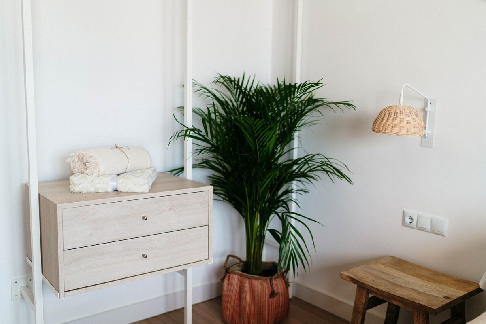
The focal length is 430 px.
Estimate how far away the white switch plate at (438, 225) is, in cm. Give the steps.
Edges: (438, 216), (438, 234)
Physical span: about 8.3 cm
Span in pixels = 234 - 216 = 18 px
Depth = focal length * physical span / span in pixels = 430 * 8.3 / 18 = 198.3 cm
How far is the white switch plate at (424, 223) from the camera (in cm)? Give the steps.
Edges: (423, 213), (424, 230)
Physical span: about 8.1 cm
Span in pixels = sqrt((424 - 423)^2 + (230 - 213)^2) = 17 px
Depth = focal length * physical span / span in pixels = 430 * 8.1 / 17 = 204.9 cm
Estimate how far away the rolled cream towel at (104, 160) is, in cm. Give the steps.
Edges: (69, 167), (149, 153)
Physical span: about 35.5 cm
Span in pixels = sqrt((149 - 69)^2 + (167 - 153)^2) = 81 px
Depth = focal length * physical span / span in pixels = 430 * 35.5 / 81 = 188.5 cm
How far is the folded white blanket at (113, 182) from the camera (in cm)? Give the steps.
Edges: (69, 186), (155, 178)
Physical span: about 36.5 cm
Span in pixels = sqrt((155 - 69)^2 + (186 - 178)^2) = 86 px
Depth = focal length * physical span / span in pixels = 430 * 36.5 / 86 = 182.5 cm
